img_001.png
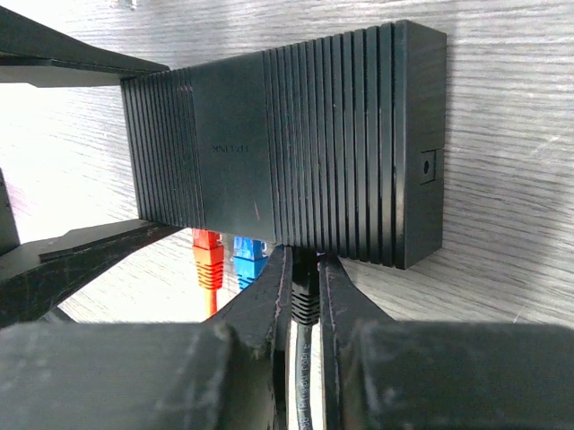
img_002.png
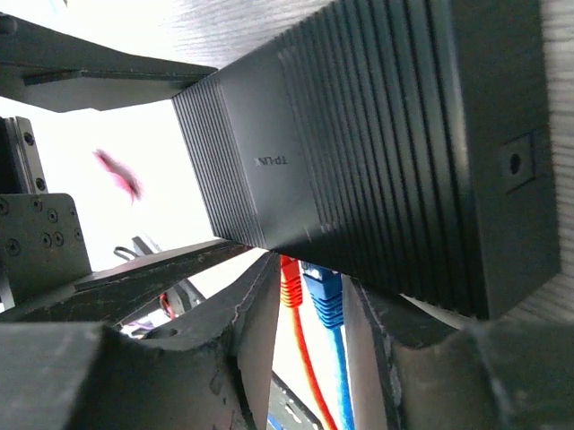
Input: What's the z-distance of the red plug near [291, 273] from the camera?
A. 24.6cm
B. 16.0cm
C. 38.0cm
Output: B. 16.0cm
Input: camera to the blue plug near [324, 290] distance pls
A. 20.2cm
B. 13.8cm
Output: B. 13.8cm
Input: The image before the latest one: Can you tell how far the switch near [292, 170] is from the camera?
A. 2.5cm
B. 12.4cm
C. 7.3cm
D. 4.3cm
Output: B. 12.4cm
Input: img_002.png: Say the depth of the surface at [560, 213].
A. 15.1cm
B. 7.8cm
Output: B. 7.8cm
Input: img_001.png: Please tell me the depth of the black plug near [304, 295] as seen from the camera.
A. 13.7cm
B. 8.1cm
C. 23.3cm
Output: A. 13.7cm
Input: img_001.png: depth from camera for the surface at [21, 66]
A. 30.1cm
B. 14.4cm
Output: B. 14.4cm
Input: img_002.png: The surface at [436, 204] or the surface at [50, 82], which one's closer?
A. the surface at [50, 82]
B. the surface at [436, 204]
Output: B. the surface at [436, 204]
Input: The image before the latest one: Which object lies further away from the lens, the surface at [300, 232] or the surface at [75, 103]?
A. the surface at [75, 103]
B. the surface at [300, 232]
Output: A. the surface at [75, 103]
